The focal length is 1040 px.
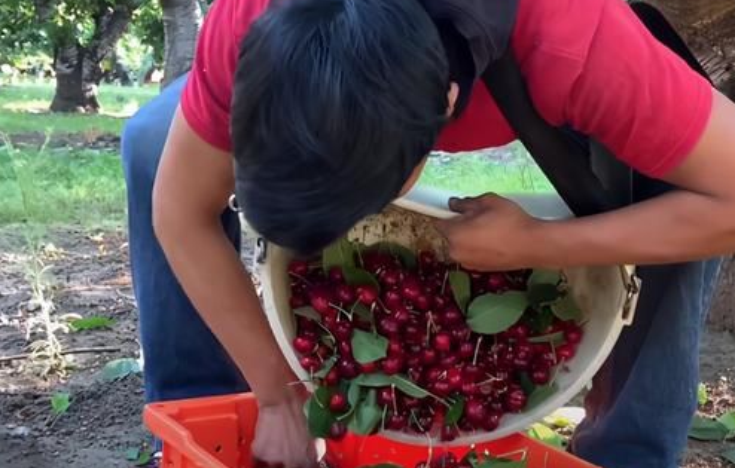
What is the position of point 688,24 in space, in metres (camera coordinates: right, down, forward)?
(0.79, -0.52, 2.54)

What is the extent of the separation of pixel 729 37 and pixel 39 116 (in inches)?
437

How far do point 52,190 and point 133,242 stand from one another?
3.49 metres

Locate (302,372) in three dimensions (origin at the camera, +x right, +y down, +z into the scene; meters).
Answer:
(-0.09, 0.20, 1.51)

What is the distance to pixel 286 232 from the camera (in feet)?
3.40

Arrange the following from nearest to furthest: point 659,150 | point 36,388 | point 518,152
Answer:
point 659,150 < point 36,388 < point 518,152

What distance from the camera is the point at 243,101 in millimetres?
991

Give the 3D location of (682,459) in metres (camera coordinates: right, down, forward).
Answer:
(0.61, 0.44, 2.00)

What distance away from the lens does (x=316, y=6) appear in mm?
1000

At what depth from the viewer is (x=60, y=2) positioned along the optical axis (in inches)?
549

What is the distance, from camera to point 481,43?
1.07 metres

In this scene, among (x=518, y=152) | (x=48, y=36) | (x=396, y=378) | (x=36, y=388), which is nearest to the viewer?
(x=396, y=378)

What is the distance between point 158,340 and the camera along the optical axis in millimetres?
1726

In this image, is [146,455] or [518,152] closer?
[146,455]

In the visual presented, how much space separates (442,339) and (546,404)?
185mm

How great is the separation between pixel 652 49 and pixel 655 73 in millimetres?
36

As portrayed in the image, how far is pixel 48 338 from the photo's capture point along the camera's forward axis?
2543 millimetres

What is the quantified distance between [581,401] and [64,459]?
3.68 ft

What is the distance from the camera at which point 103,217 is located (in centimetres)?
461

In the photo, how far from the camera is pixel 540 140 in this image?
4.18 feet

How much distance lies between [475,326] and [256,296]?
326 mm

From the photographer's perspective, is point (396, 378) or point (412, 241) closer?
point (396, 378)

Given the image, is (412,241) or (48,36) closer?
(412,241)
